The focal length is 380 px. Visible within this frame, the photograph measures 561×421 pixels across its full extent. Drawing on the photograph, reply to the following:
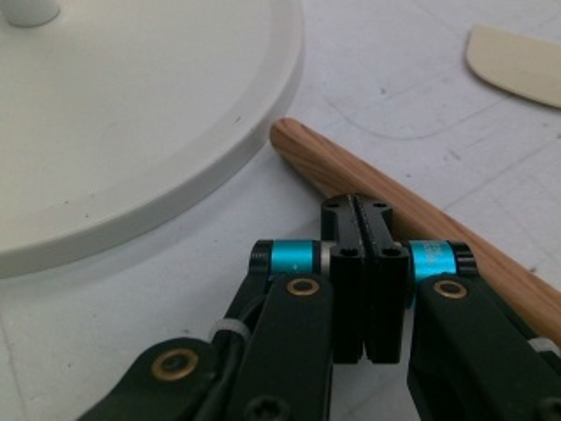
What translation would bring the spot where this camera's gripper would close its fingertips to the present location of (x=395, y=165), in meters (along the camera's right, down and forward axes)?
(0.020, -0.023, 0.019)

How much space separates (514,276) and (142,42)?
146mm

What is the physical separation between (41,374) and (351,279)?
0.274ft

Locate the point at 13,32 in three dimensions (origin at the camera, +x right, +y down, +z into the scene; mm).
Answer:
(-99, -66, 151)

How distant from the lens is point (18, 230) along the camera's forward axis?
10.9 centimetres

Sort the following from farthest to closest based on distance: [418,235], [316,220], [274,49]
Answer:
[274,49], [316,220], [418,235]

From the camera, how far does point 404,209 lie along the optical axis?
0.09m

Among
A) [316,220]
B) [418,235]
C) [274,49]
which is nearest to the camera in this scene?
[418,235]

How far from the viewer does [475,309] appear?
0.192 feet

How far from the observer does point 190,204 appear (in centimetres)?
12.3

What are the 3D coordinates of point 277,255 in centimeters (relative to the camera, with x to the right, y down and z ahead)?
(0.0, 1.0, 8.2)

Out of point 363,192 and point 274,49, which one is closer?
point 363,192

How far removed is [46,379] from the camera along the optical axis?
0.329ft

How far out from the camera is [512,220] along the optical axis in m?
0.12

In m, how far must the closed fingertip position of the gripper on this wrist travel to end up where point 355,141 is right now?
0.04

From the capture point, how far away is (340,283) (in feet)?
0.24

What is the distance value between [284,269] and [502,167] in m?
0.10

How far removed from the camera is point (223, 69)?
5.55 inches

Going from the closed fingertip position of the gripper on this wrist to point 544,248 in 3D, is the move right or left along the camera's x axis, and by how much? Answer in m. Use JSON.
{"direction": "right", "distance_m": 0.064}

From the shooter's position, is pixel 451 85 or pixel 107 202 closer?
pixel 107 202

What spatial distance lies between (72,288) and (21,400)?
0.093ft

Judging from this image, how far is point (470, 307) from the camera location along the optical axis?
5.9 cm

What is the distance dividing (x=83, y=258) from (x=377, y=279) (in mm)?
88

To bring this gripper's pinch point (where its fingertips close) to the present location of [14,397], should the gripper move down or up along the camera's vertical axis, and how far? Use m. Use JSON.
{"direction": "down", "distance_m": 0.038}

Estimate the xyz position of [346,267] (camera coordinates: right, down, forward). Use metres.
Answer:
(0.013, 0.011, 0.073)

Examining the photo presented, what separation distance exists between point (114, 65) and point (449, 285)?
0.13 m
